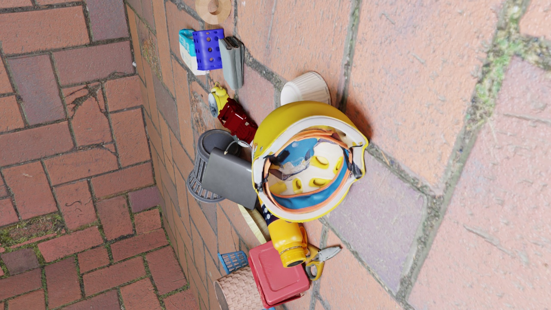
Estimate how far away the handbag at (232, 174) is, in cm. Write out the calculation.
Edge pixels: (204, 172), (257, 196)
Real size ≈ 17.0 cm
Apparent size = √((257 - 204)² + (196 - 172)²) = 58 px
Focal length ≈ 390 px
Depth = focal length × real size / apparent size = 390 × 17.0 / 58 = 114.3 cm
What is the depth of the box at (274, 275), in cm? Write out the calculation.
Edge pixels: (268, 241), (289, 301)
Real size ≈ 17.4 cm
Apparent size = √((289 - 268)² + (301 - 241)²) = 64 px
Depth = focal length × real size / apparent size = 390 × 17.4 / 64 = 106.0 cm
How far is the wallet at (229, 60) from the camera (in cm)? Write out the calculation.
Edge pixels: (229, 36), (237, 89)
Real size ≈ 15.3 cm
Apparent size = √((237 - 229)² + (89 - 36)²) = 54 px
Depth = focal length × real size / apparent size = 390 × 15.3 / 54 = 110.5 cm
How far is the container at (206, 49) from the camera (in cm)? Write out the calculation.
Edge pixels: (208, 29), (208, 70)
Real size ≈ 12.3 cm
Apparent size = 70 - 29 = 41 px
Depth = focal length × real size / apparent size = 390 × 12.3 / 41 = 117.0 cm
